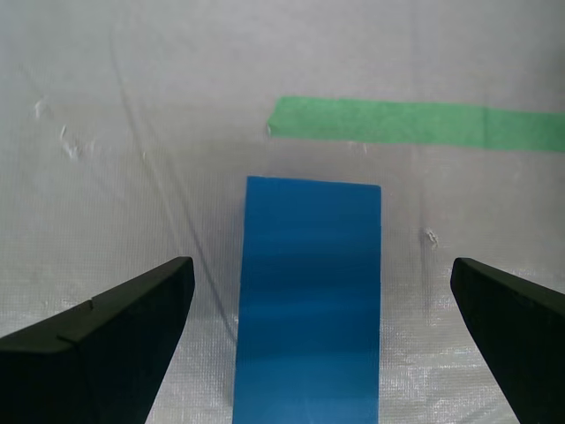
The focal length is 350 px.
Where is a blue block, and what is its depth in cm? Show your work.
Location: (306, 367)
Edges: (240, 300), (379, 304)
Span in pixels = √((379 − 240)² + (304 − 300)²) = 139 px
Physical span ≈ 3.9 cm
Depth = focal length × physical span / span in pixels = 350 × 3.9 / 139 = 9.8 cm
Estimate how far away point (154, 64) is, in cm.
13.9
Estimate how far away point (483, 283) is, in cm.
9.0
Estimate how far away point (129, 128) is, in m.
0.135
